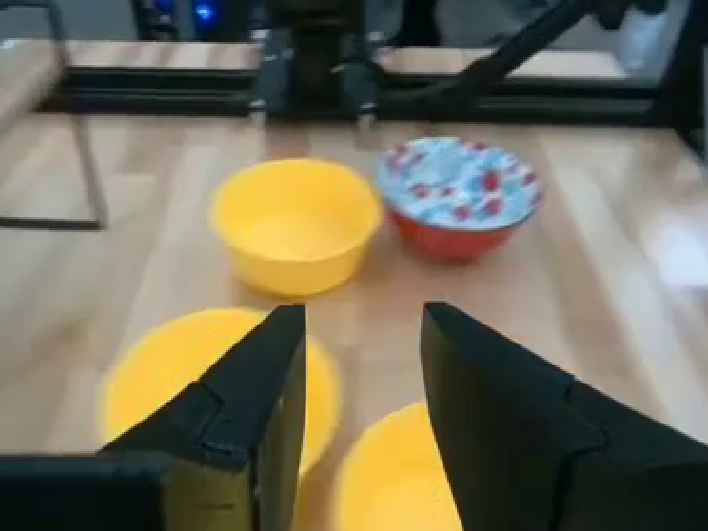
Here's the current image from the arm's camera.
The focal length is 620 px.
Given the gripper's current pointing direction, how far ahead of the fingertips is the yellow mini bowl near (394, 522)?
About 13.8 centimeters along the axis.

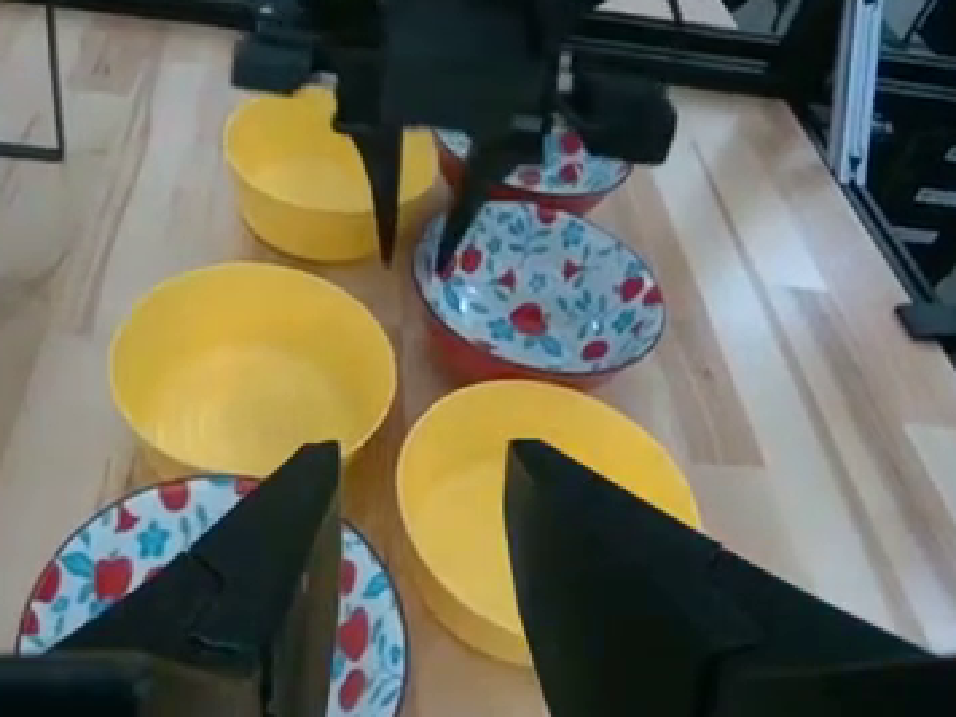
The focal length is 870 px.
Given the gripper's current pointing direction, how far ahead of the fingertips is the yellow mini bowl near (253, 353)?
About 29.5 centimeters along the axis.

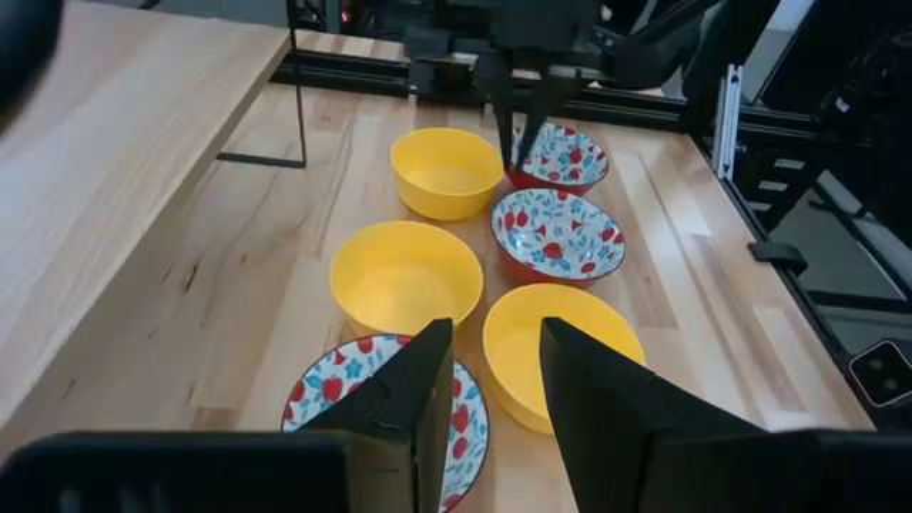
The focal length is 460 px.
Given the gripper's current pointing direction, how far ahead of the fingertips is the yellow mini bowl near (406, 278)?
About 28.8 centimeters along the axis.

